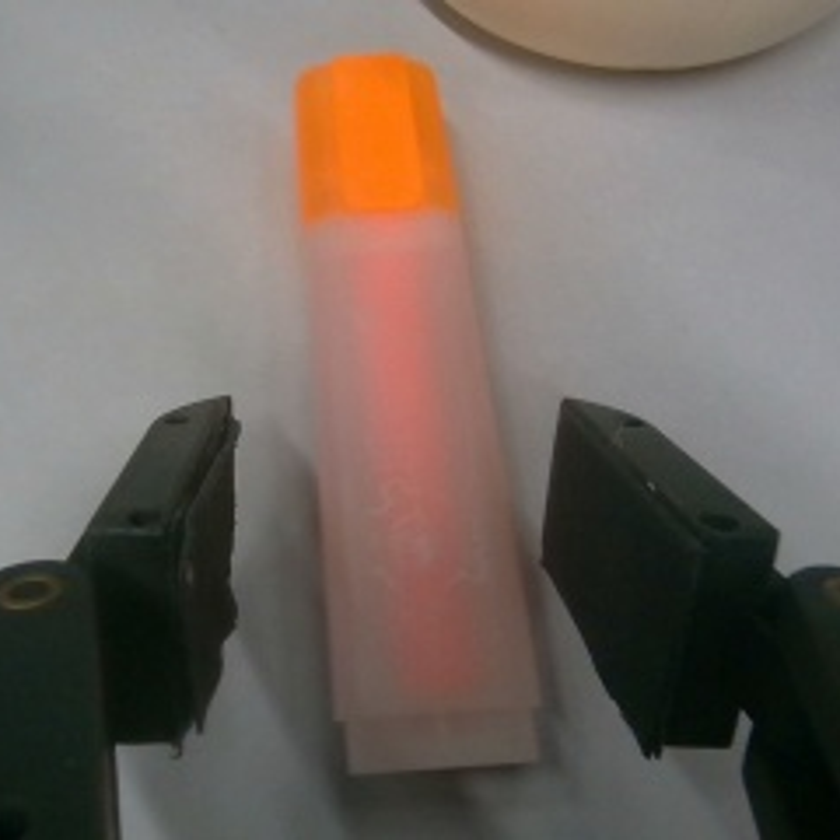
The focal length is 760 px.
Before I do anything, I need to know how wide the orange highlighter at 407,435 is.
0.025 metres.
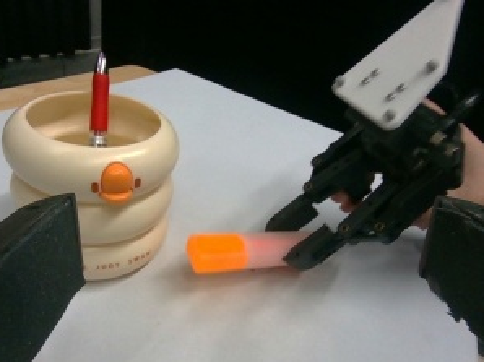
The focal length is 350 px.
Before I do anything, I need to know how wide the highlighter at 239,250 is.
0.024 metres.
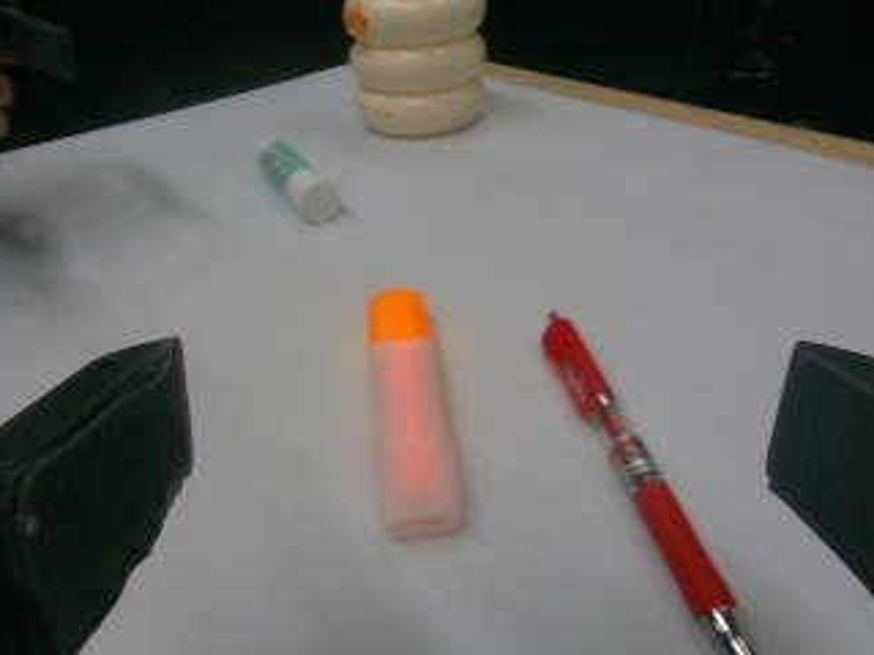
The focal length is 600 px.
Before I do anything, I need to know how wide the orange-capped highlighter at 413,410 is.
0.027 metres.
